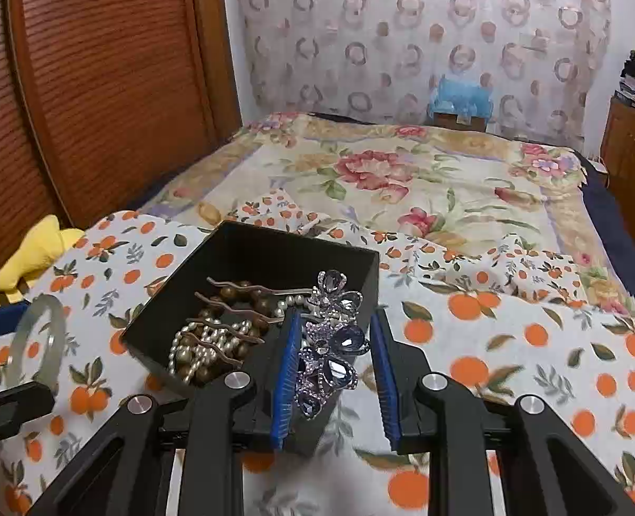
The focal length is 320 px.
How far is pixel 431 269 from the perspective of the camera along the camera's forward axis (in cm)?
62.8

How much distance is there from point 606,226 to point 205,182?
122.9 cm

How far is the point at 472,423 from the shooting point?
0.061m

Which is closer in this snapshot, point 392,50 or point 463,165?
point 463,165

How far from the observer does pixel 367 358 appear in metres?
0.213

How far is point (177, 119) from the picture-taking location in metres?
1.044

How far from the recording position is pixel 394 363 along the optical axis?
0.088 meters

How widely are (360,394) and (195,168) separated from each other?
38.93 inches

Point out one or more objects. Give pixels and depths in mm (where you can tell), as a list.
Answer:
- floral bedspread (415,179): 935 mm
- purple rhinestone hair comb (332,347)
- box (253,253): 252 mm

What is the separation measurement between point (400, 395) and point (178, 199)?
901mm

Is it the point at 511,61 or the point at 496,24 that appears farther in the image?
the point at 511,61

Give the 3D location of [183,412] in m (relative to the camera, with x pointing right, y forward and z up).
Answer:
(-0.036, 0.074, -0.041)

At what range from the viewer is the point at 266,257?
0.815 ft

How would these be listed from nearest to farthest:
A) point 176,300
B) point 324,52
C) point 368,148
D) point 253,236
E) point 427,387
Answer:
point 427,387 → point 176,300 → point 253,236 → point 368,148 → point 324,52

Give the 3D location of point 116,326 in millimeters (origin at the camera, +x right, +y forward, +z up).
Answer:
(-185, 252, -65)

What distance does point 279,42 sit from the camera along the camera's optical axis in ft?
5.748

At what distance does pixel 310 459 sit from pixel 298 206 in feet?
2.463

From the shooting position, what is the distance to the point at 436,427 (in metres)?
0.065
